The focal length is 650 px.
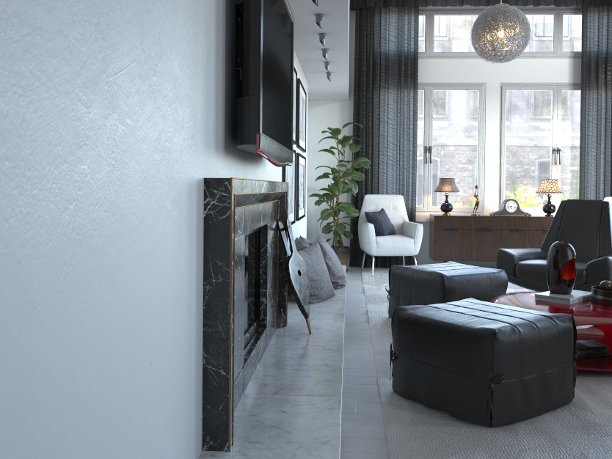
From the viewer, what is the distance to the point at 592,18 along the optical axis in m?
6.95

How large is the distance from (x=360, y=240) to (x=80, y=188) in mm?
6054

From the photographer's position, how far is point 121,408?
1185 mm

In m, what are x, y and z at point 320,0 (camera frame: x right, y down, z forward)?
(0.08, -1.22, 3.40)

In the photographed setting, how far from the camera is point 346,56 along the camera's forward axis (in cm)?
488

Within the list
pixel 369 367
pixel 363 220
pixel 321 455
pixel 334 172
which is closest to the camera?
pixel 321 455

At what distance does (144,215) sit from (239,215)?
3.02ft

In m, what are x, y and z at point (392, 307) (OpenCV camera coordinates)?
(0.58, 0.52, 4.38)

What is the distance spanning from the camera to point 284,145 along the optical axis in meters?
2.83

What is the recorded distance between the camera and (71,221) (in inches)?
37.4

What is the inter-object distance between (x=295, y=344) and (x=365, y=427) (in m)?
0.72

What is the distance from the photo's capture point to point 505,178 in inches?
287

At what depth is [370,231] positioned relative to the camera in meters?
6.55

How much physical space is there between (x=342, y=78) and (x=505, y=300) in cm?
300

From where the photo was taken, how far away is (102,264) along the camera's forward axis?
3.53 ft

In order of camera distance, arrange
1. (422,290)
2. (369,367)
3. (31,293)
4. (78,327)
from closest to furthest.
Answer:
1. (31,293)
2. (78,327)
3. (369,367)
4. (422,290)

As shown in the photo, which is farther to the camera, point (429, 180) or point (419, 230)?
point (429, 180)

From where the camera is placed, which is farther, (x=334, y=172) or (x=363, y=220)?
(x=363, y=220)

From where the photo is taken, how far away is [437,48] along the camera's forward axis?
7.24 m

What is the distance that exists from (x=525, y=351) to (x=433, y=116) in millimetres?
5129

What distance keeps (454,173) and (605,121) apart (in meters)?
1.71

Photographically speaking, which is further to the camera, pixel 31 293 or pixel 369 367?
pixel 369 367

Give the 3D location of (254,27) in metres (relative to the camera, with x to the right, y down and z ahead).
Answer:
(-0.16, -0.64, 2.03)
